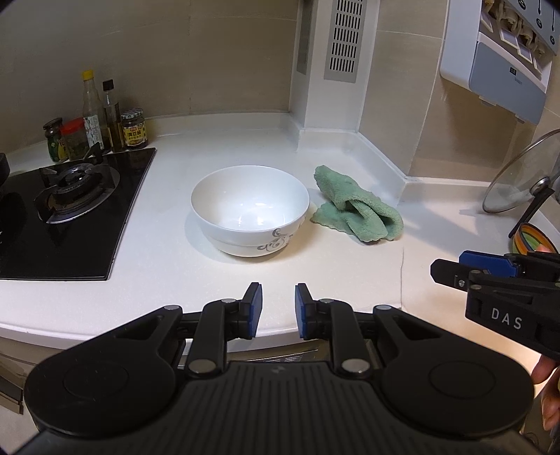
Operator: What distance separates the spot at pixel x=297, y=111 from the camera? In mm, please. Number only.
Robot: 574
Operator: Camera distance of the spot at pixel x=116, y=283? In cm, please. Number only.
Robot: 24.4
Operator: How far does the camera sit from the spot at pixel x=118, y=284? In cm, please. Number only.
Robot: 24.4
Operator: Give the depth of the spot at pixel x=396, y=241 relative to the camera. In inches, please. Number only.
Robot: 13.9
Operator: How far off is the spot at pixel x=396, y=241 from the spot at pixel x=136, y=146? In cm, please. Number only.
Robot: 70.7
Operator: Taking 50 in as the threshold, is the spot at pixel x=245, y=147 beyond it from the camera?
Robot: No.
